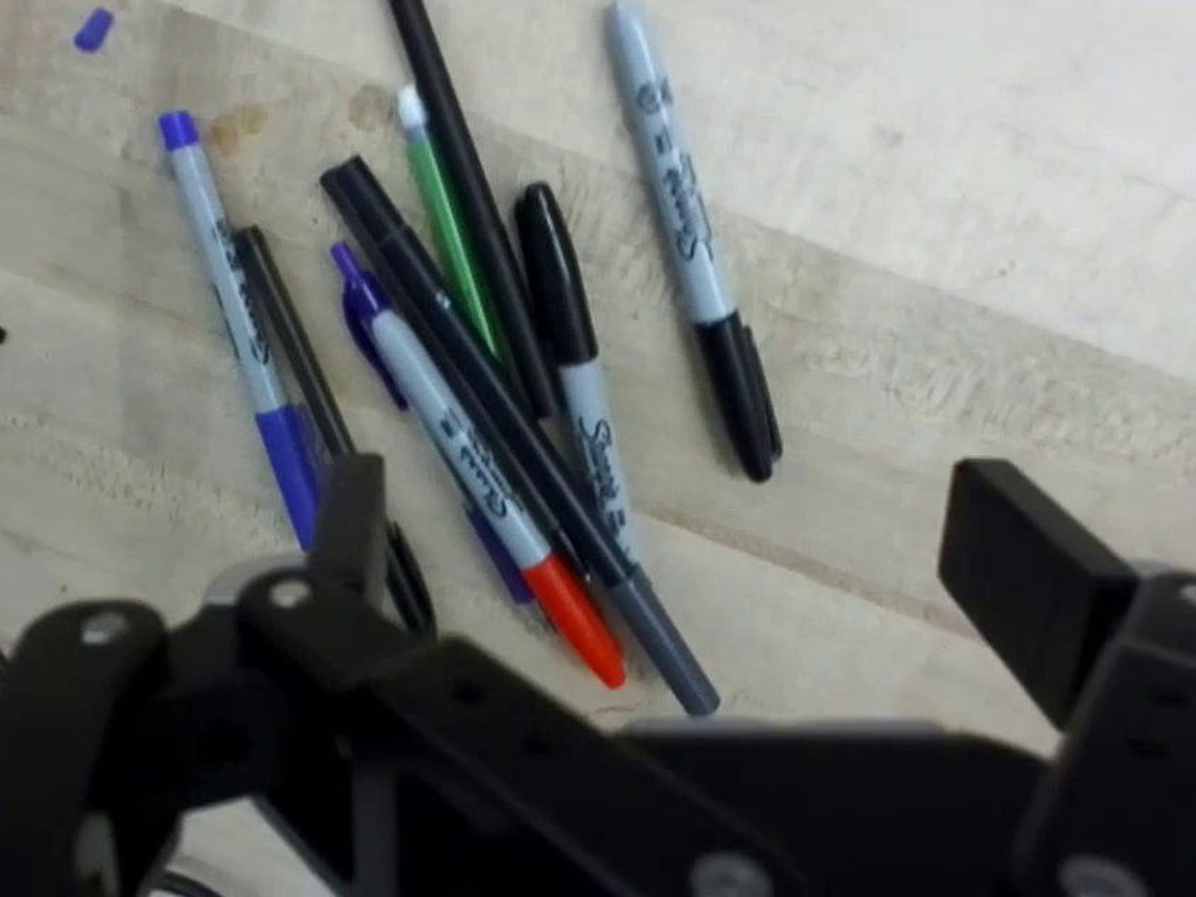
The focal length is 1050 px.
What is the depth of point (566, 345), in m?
0.291
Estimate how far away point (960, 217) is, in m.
0.275
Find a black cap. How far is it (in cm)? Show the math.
Pixel: (558, 293)
Edges: (531, 185), (573, 364)
Apparent size = sqrt((573 - 531)^2 + (364 - 185)^2) = 184 px
Physical size: about 5.0 cm
Distance = focal length * physical size / apparent size = 1050 * 5.0 / 184 = 28.5 cm
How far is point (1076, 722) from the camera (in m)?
0.090
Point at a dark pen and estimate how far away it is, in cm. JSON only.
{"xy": [405, 585], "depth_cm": 32.9}
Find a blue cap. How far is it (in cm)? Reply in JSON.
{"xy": [177, 121], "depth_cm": 29.1}
